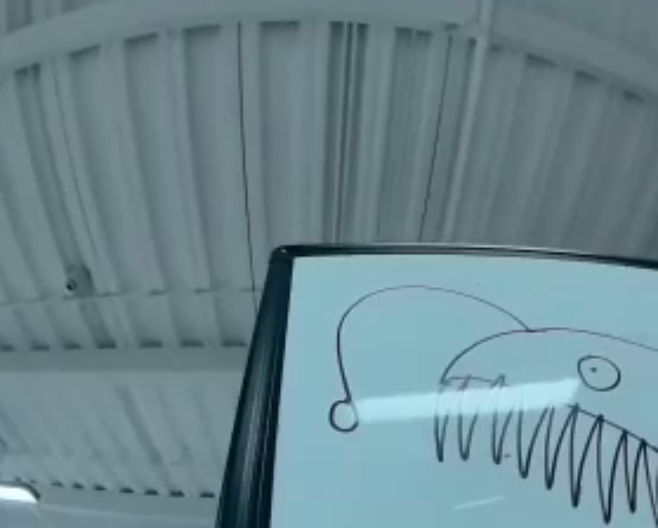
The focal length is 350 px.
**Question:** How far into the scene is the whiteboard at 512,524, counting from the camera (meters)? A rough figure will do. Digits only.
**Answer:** 0.1

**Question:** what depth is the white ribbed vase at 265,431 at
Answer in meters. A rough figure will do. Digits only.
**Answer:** No white ribbed vase in view

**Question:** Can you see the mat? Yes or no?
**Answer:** No

